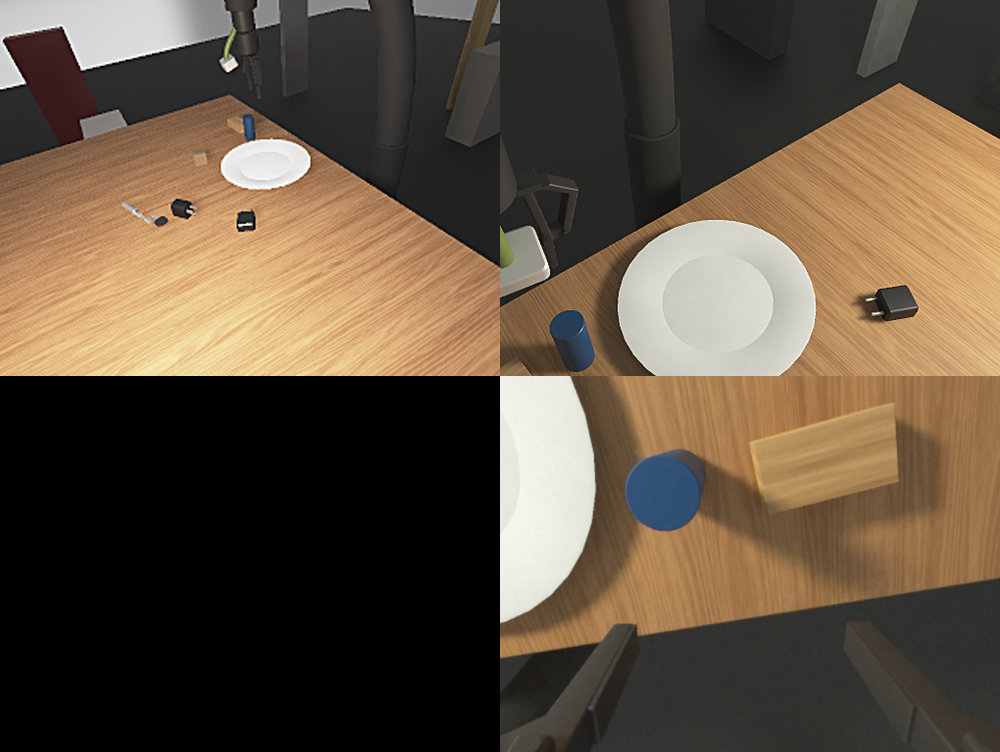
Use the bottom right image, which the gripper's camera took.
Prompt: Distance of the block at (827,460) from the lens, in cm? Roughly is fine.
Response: 18 centimeters

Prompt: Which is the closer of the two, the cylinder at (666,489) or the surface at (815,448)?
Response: the cylinder at (666,489)

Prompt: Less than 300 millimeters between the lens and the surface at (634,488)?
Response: yes

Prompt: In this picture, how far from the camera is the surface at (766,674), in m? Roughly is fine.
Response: 1.08 meters

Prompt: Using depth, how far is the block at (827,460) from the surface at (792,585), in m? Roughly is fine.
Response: 0.09 meters

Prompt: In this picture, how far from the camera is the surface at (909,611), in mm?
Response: 1035 millimeters

